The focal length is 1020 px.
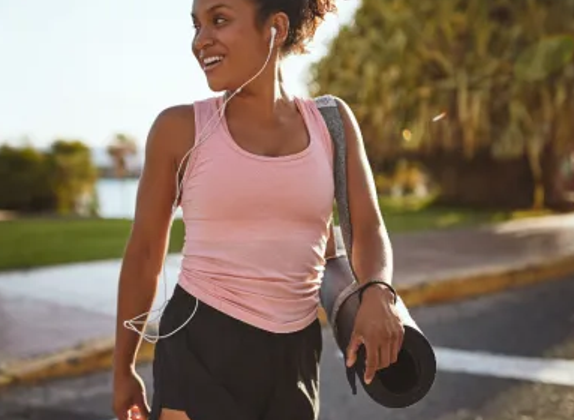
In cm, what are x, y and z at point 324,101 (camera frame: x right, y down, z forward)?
(10, -28, 261)

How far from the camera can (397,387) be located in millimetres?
2248

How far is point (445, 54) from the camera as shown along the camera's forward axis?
21.4 metres

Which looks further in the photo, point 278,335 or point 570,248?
point 570,248

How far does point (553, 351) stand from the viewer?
7.48 meters

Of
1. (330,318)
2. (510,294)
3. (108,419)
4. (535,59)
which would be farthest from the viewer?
(535,59)

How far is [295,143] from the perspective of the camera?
8.13 ft

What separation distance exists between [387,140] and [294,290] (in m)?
20.2

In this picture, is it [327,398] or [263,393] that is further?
[327,398]

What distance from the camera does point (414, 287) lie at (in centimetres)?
995

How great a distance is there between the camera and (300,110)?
2566 mm

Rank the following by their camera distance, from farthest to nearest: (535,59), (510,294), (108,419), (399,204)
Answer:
(399,204) → (535,59) → (510,294) → (108,419)

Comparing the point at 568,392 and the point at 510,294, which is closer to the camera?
the point at 568,392

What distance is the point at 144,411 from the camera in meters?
2.56

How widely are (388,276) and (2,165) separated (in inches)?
977

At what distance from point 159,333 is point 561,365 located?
5.14m

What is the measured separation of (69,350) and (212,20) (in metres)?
5.06

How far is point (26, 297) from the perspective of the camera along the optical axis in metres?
9.42

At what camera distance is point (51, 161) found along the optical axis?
2634cm

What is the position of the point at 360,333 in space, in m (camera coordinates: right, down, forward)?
(0.16, 0.27, 2.21)

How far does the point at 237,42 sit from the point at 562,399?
4.28 meters

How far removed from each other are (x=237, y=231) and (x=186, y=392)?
39cm

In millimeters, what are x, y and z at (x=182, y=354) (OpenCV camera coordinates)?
(-245, 338, 2380)
